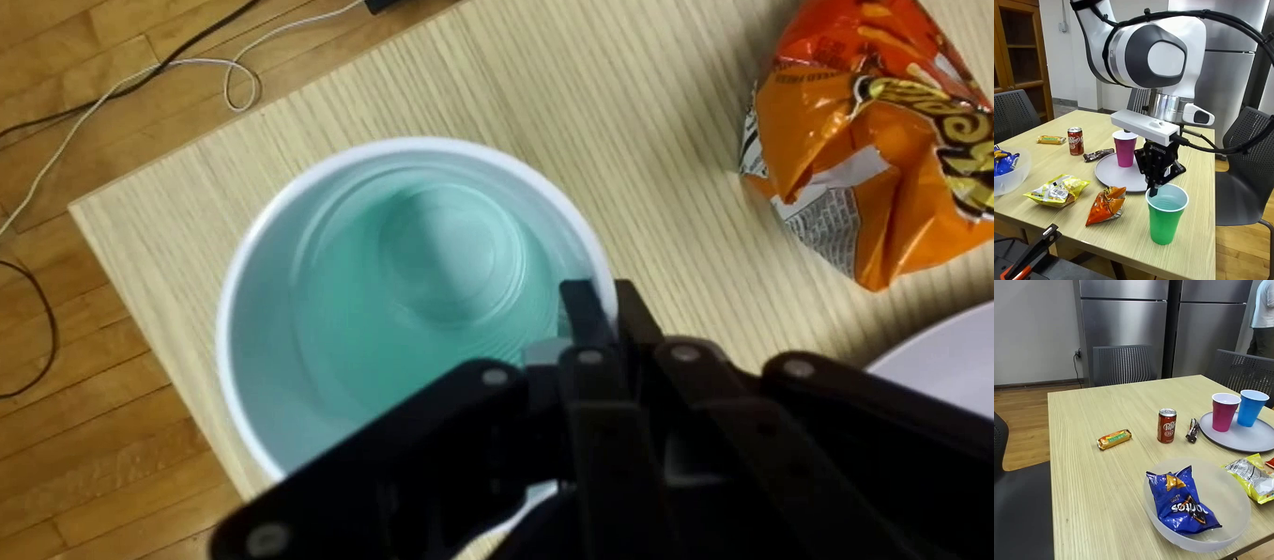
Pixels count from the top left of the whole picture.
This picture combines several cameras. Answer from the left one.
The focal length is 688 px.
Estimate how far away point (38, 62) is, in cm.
92.9
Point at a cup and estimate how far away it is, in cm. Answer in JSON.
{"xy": [317, 297], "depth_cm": 19.3}
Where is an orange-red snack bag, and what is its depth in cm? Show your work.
Location: (892, 137)
Endpoints: (783, 32), (966, 253)
Size in the image = √((966 − 783)² + (253 − 32)²) = 287 px
Physical size ≈ 9.0 cm
Distance from the camera = focal length × physical size / size in the image = 688 × 9.0 / 287 = 21.6 cm
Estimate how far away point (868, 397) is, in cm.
11.2
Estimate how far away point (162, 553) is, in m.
1.055
